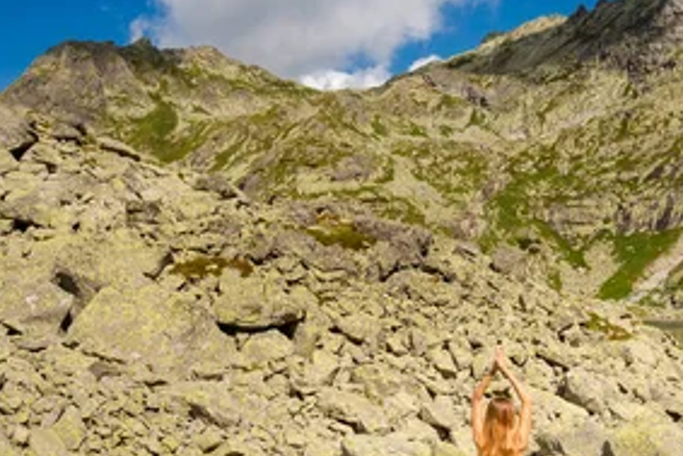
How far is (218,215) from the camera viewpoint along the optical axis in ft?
95.6

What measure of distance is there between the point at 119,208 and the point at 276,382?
10.3 metres

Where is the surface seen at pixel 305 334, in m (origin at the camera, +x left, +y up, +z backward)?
(1.05, -3.31, -23.41)

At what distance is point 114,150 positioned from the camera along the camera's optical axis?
3420cm

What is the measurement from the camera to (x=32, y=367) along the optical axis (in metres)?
18.8

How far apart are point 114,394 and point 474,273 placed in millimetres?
18608

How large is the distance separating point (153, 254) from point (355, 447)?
10.9 meters

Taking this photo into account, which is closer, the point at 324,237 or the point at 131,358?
the point at 131,358

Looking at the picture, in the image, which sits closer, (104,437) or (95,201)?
(104,437)

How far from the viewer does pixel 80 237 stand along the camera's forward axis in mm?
24557

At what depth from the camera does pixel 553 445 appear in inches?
797

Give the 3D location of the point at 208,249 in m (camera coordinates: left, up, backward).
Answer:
(4.56, -0.75, -26.57)

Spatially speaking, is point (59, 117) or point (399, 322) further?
point (59, 117)

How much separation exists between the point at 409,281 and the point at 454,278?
3145 millimetres

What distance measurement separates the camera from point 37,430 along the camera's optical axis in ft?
54.7

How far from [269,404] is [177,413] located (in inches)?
103

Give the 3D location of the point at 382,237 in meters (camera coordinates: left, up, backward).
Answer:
(-1.91, -0.42, -32.69)

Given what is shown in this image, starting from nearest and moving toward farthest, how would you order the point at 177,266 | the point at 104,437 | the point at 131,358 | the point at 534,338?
the point at 104,437, the point at 131,358, the point at 177,266, the point at 534,338

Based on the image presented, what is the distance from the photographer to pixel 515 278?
118 feet

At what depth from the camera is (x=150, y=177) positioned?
3260 centimetres

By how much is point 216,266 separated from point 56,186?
718 cm

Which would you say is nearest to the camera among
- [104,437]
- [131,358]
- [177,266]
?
[104,437]

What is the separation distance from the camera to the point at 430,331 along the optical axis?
26.5 meters
